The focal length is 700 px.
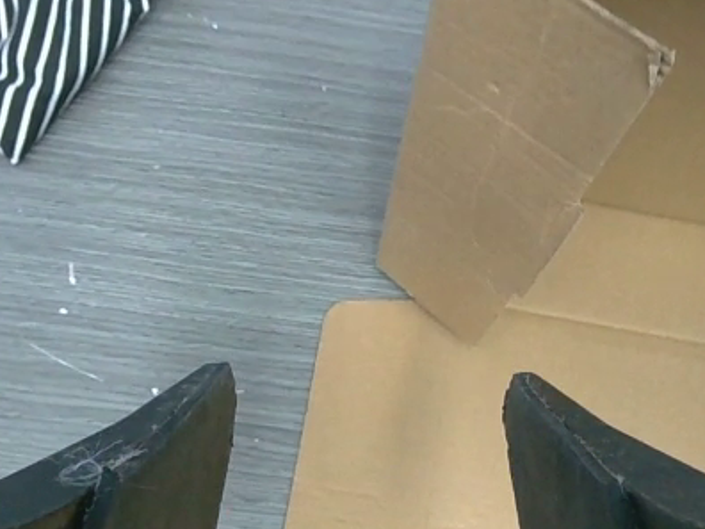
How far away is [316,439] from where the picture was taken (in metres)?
0.297

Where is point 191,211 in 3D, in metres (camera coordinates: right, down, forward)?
(-0.075, -0.025, 0.329)

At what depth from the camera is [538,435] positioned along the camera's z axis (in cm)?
11.7

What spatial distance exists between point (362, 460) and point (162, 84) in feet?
0.674

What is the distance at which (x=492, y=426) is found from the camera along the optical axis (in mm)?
300

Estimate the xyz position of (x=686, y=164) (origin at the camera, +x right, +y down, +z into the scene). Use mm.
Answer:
(139, -41, 287)

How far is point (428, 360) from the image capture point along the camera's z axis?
30.9cm

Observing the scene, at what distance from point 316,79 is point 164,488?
282 mm

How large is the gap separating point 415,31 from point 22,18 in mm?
190

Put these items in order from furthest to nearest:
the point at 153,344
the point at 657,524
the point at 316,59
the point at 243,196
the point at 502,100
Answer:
the point at 316,59, the point at 243,196, the point at 153,344, the point at 502,100, the point at 657,524

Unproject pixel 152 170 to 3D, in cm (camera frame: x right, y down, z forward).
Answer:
(-9.5, -4.4, 33.5)

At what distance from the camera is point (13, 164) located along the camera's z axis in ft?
1.096

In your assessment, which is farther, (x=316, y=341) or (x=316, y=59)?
(x=316, y=59)

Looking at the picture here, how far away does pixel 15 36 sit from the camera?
332 millimetres

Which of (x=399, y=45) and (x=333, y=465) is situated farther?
(x=399, y=45)

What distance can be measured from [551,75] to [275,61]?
21.3 centimetres

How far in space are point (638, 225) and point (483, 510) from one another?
155mm

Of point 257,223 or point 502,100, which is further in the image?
point 257,223

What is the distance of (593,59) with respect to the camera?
159 mm

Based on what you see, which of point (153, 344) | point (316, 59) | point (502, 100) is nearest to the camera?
point (502, 100)

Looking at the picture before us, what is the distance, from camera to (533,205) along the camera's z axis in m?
0.209

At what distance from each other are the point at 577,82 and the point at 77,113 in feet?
0.849

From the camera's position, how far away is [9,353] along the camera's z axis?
305 millimetres
